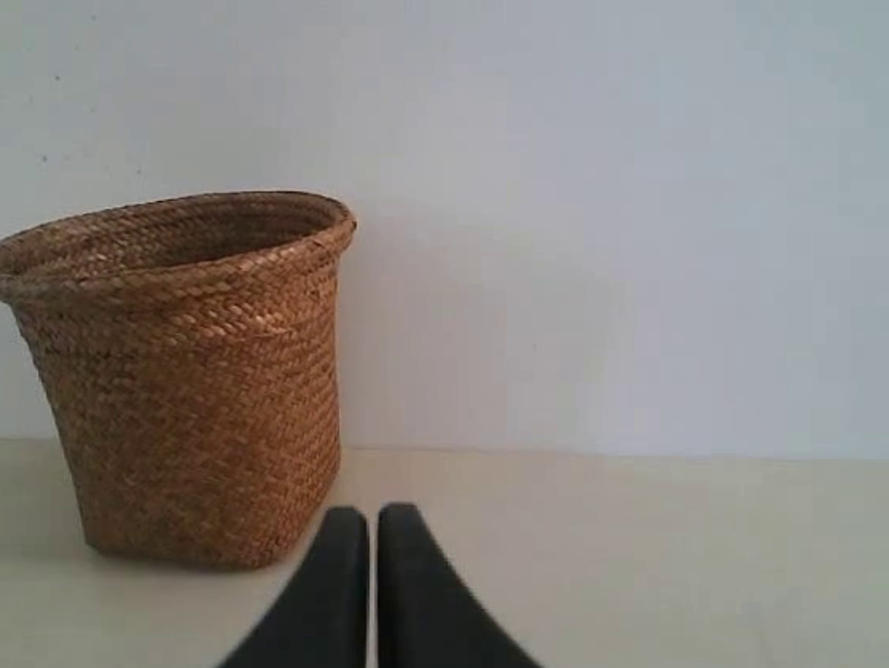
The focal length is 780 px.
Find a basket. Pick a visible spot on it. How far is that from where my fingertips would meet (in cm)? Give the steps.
Where the fingertips would meet: pixel (372, 554), depth ≈ 12.0 cm
Basket: pixel (190, 381), depth ≈ 47.5 cm
Ahead = object depth − fingertip depth = 47.5 − 12.0 = 35.5 cm
Right of the fingertips ≈ -11.2 cm
Down from the fingertips ≈ -1.0 cm
Total distance = √(ahead² + right² + down²) = √(35.5² + (-11.2)² + (-1.0)²) = 37.2 cm
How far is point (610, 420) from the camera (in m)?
0.670
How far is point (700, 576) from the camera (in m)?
0.528
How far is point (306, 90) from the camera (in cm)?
59.5
